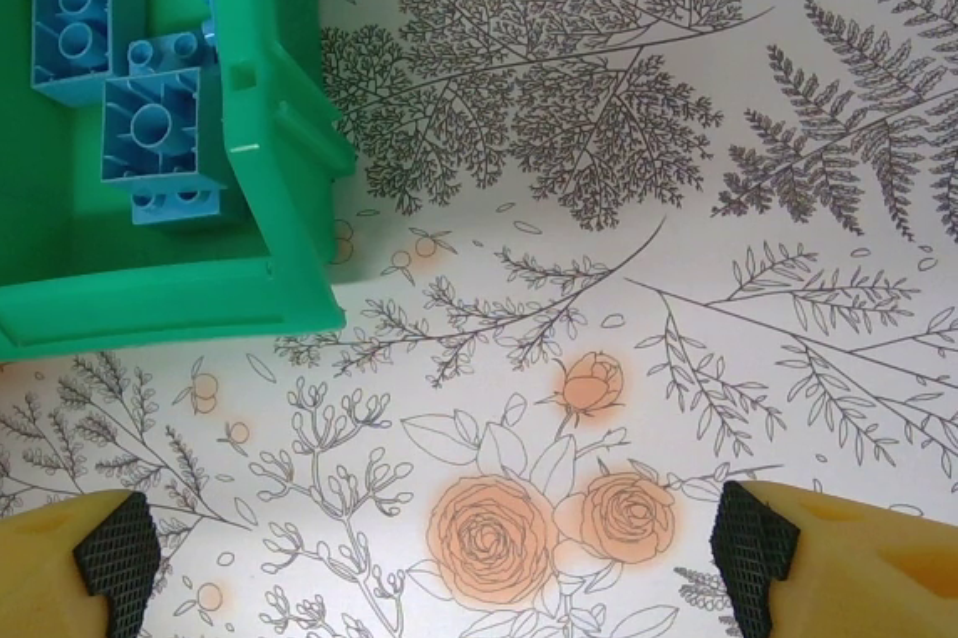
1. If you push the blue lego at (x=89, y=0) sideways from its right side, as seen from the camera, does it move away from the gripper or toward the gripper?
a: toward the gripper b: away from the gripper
b
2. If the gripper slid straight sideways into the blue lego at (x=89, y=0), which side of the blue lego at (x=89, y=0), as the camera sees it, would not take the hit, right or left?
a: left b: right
a
